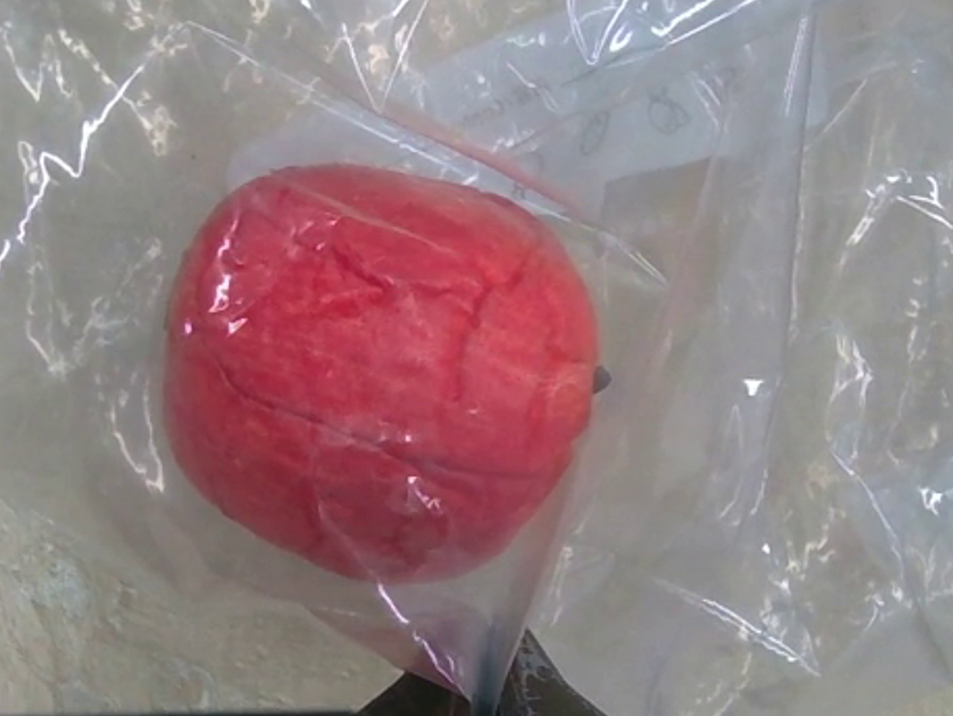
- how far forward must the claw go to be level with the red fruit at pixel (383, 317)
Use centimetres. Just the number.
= 1.1
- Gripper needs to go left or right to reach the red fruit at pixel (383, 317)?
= left
